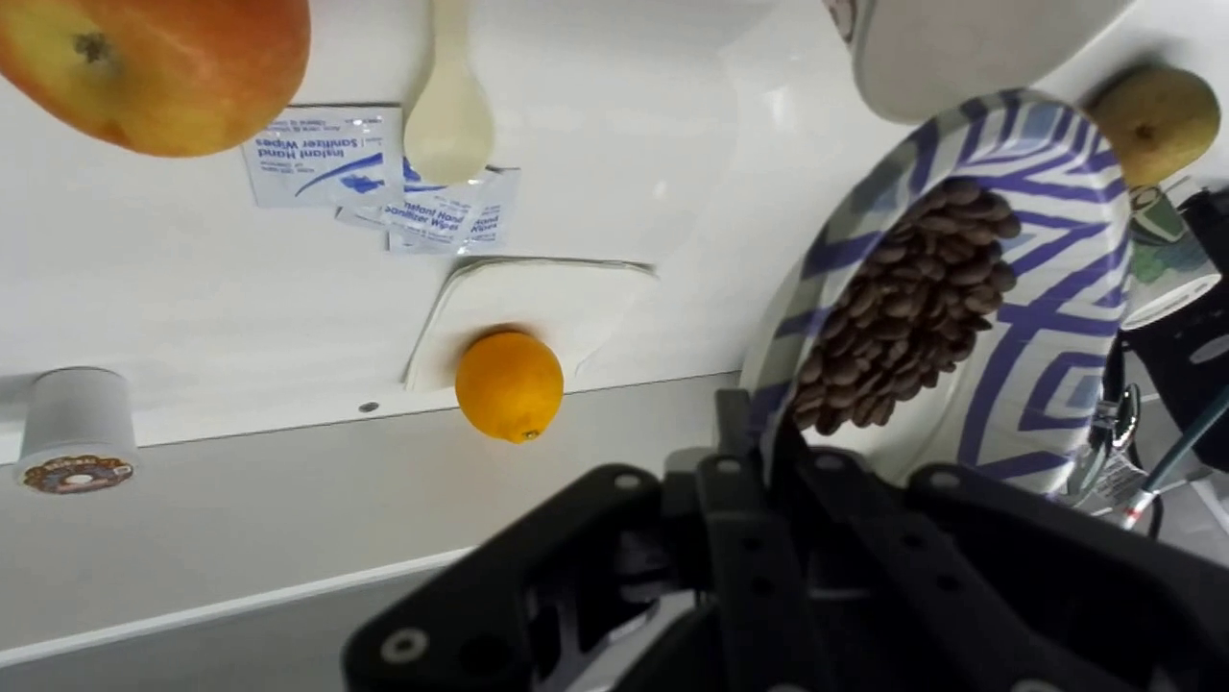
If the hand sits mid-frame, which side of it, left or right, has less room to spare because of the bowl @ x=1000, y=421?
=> Right.
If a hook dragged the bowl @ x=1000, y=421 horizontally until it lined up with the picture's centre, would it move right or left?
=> Left.
